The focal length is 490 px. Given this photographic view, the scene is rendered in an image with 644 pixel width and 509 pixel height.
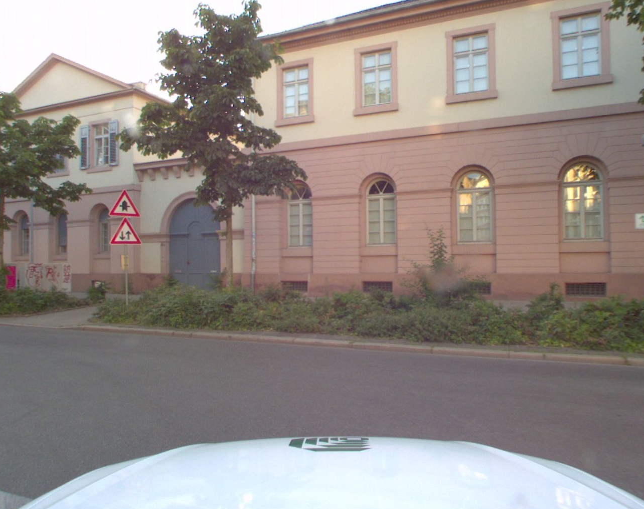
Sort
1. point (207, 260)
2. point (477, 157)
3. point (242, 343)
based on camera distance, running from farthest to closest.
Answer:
point (207, 260), point (477, 157), point (242, 343)

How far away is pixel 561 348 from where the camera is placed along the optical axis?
8231mm

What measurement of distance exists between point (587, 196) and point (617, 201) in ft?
2.93

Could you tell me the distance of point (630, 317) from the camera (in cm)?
950

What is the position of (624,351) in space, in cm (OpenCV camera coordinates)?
(489, 156, 788)

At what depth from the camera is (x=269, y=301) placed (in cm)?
1262

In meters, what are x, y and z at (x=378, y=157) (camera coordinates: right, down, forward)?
(1.88, -3.21, 16.32)

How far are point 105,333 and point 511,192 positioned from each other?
11.9 meters

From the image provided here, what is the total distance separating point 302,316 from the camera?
440 inches

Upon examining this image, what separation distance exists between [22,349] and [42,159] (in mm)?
9250

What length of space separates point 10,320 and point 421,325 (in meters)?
11.9

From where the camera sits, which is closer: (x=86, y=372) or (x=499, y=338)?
(x=86, y=372)

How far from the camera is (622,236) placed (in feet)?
44.2

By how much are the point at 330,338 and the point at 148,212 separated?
13800 mm

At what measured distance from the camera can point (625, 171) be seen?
44.2 feet

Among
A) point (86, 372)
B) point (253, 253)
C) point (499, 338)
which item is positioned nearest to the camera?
point (86, 372)

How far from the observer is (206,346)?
9374 millimetres

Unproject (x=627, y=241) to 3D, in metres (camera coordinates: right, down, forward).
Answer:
(8.42, -0.34, 13.41)

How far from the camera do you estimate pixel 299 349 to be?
29.9 feet

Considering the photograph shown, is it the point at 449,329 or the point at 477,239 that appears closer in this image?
the point at 449,329

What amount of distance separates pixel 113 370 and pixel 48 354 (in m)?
2.31

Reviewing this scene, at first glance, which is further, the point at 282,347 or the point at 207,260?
the point at 207,260

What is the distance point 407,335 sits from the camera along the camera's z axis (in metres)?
9.38
